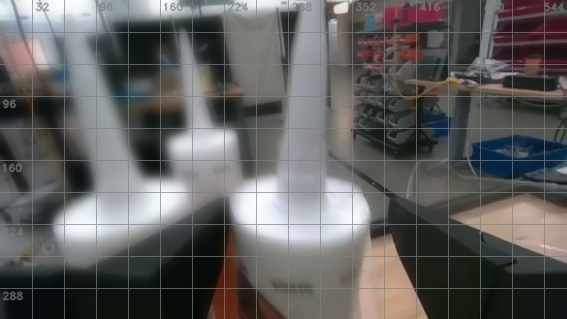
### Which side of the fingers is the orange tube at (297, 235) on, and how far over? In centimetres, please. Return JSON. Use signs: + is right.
{"right_cm": -0.7}

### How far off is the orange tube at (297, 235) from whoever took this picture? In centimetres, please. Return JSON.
{"estimate_cm": 8.5}

